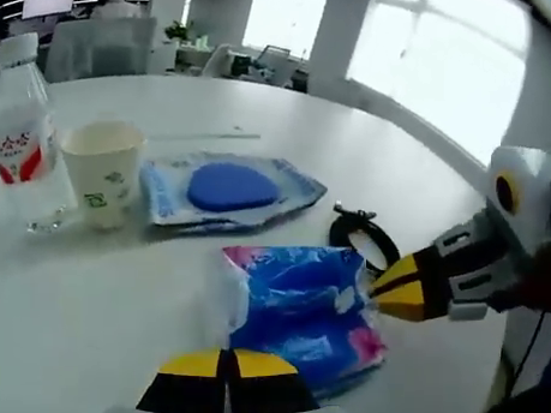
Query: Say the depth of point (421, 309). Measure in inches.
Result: Around 5.7 inches.
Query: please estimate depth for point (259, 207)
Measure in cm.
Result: Around 26.8 centimeters.
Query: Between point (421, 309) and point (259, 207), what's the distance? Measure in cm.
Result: Around 18.5 centimeters.
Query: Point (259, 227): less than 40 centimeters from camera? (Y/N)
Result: Y.
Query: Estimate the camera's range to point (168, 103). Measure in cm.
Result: Around 48.6 centimeters.
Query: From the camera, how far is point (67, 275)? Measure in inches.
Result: Around 5.8 inches.
